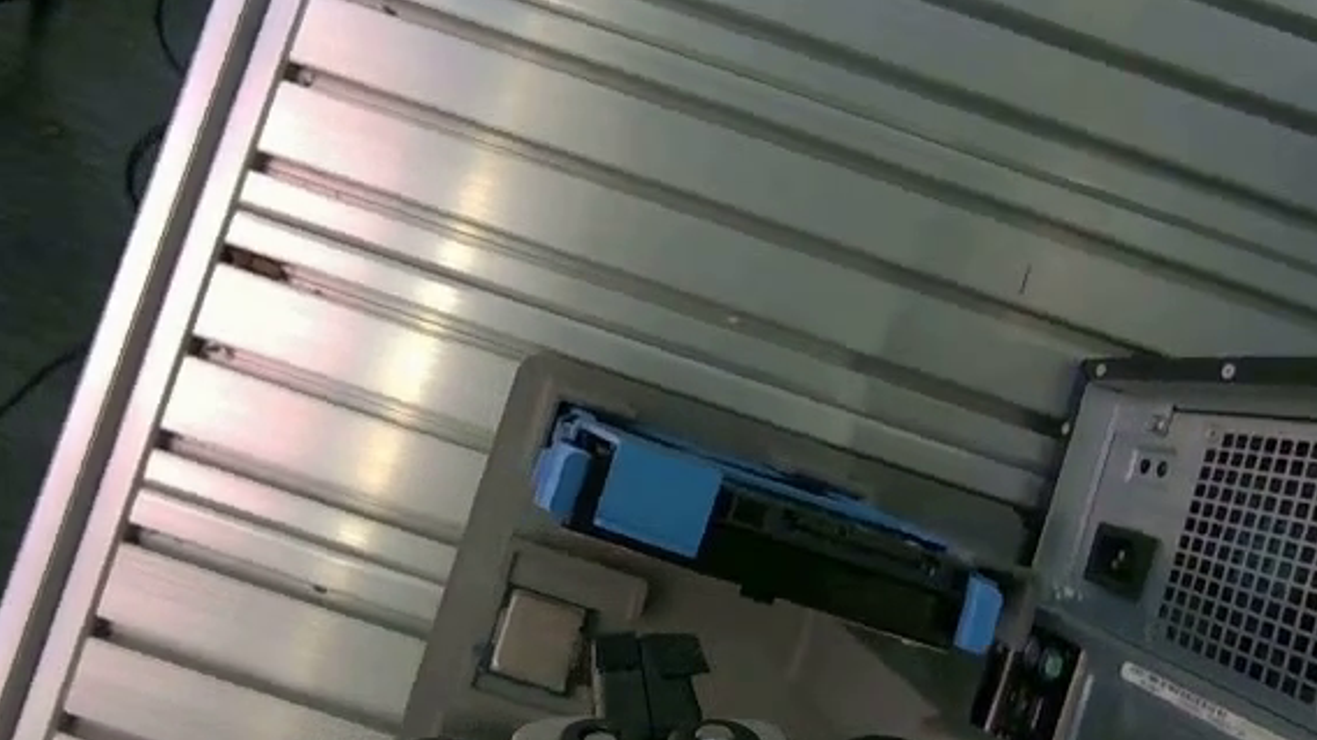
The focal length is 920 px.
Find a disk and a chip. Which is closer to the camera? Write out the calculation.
Disk: pixel (773, 520), depth ~ 22.3 cm
Chip: pixel (536, 634), depth ~ 35.7 cm
Compare the depths: 22.3 < 35.7
Answer: disk
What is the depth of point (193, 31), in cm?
122.1
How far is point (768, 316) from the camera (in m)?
0.383
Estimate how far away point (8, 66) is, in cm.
120.8
